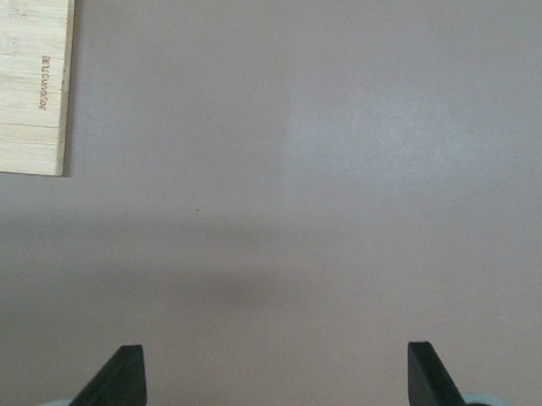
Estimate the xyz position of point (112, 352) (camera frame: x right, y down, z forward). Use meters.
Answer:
(-0.212, 0.201, 0.628)

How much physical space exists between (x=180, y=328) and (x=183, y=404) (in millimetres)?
104

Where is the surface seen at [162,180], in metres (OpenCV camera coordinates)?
(-0.143, -0.031, 0.608)

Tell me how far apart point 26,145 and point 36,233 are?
11.9cm

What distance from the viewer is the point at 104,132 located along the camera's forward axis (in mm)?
612

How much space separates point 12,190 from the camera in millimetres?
630

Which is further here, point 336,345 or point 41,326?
point 41,326

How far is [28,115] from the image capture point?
1.983ft

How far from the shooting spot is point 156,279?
0.616 metres

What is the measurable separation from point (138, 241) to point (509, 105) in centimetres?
52.1

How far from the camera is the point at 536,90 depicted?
1.787 feet

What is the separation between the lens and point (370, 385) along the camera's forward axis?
0.593 metres

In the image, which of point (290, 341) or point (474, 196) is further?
point (290, 341)

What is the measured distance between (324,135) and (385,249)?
6.70 inches

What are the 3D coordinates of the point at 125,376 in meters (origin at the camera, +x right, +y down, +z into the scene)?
(-0.044, 0.053, 0.141)

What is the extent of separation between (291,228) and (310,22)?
27.2 cm

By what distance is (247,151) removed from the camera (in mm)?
592

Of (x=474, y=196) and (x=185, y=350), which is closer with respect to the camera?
(x=474, y=196)

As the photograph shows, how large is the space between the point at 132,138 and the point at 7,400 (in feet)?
1.306

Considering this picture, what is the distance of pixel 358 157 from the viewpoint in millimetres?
576

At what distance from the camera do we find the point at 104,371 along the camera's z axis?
0.133 m
